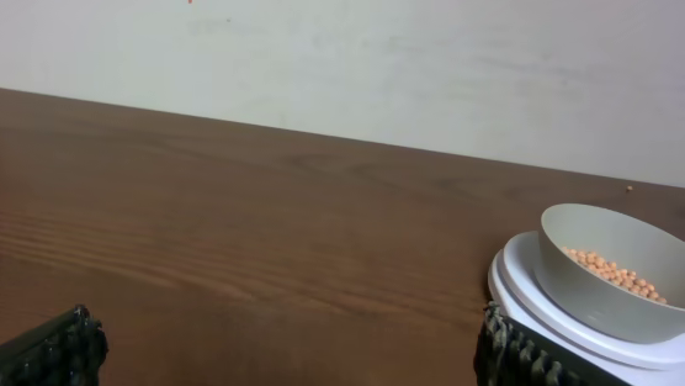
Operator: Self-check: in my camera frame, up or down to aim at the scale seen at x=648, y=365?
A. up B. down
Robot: B.
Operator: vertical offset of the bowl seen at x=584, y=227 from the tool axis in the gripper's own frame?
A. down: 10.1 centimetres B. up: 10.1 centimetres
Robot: A.
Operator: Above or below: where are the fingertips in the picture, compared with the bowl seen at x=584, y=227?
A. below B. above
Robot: A.
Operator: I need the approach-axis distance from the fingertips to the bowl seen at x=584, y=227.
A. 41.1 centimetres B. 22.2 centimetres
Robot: B.
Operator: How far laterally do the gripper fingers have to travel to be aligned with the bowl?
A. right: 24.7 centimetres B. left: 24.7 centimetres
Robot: A.
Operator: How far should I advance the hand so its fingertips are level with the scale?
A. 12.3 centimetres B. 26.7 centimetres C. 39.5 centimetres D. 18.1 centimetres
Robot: A.
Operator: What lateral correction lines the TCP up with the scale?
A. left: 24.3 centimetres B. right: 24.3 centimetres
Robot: B.
